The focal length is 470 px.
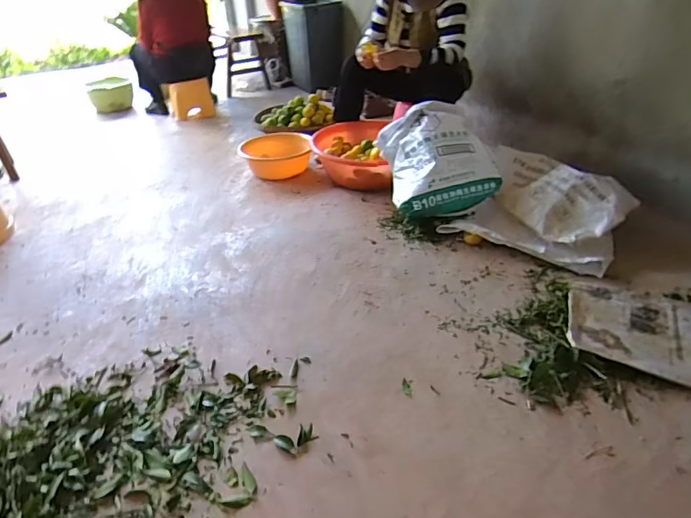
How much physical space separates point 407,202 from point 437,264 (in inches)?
9.70

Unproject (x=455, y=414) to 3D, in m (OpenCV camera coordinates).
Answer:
(0.237, 0.343, 1.041)

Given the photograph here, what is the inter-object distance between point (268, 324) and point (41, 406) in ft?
1.923

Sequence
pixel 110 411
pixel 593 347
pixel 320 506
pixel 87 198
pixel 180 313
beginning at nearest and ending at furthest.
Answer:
pixel 320 506
pixel 110 411
pixel 593 347
pixel 180 313
pixel 87 198

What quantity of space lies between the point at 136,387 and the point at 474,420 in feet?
2.587

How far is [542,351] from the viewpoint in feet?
3.844

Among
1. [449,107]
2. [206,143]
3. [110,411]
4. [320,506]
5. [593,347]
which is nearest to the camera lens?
[320,506]

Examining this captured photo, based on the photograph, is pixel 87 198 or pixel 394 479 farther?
pixel 87 198

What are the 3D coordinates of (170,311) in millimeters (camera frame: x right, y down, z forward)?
(-520, 156, 1321)

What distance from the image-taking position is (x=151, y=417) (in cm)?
100.4

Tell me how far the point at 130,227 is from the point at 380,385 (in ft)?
3.964

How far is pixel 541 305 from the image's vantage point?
132.8 centimetres

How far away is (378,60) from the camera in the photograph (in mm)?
1822

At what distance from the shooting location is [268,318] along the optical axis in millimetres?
1301

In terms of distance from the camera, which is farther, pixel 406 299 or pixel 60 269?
pixel 60 269

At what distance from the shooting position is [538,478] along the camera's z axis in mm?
909

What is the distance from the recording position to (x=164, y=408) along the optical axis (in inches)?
40.54

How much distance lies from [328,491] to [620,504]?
1.704ft

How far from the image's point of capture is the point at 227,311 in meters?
1.323

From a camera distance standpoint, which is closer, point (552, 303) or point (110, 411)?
point (110, 411)

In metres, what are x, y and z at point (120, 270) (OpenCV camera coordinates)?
(-0.764, 0.038, 1.499)

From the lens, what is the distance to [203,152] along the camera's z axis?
240.9 centimetres

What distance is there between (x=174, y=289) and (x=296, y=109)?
1.451 metres
